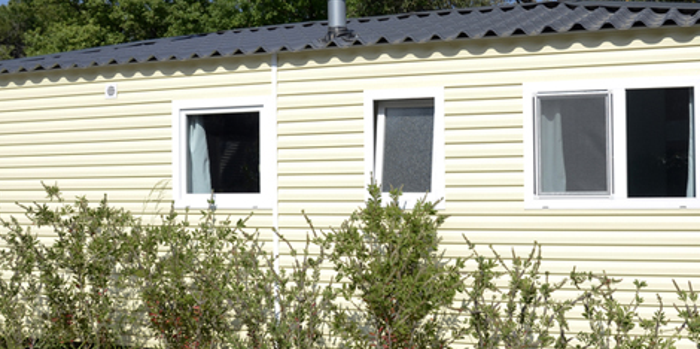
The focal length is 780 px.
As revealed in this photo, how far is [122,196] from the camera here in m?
7.20

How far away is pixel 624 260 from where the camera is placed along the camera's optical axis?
5.40 meters

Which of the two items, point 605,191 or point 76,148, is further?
point 76,148

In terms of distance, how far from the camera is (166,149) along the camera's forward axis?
7.03 m

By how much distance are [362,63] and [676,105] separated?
2.41 m

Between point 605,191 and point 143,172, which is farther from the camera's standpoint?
point 143,172

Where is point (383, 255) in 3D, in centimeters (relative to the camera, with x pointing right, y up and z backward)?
(24, -59, -567)

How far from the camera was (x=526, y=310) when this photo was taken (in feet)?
17.7

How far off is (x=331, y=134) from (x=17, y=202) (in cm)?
326

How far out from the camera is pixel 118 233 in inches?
268

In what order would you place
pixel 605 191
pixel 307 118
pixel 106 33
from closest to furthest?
pixel 605 191 → pixel 307 118 → pixel 106 33

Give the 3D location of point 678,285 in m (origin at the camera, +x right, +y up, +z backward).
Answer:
(2.28, -0.77, -5.25)

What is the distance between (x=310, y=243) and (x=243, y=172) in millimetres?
935

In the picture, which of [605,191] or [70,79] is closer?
[605,191]

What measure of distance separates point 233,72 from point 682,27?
3.61 metres

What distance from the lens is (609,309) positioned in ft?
16.2

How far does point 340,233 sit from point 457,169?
3.36 ft

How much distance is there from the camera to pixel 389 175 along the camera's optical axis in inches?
245

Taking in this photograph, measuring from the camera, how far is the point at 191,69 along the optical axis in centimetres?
696

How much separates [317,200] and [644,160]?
8.42 feet

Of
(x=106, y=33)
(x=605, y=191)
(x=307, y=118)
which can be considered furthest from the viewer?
(x=106, y=33)

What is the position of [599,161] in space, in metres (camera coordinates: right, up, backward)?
(1.79, 0.09, -5.52)

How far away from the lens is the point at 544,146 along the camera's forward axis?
571 centimetres
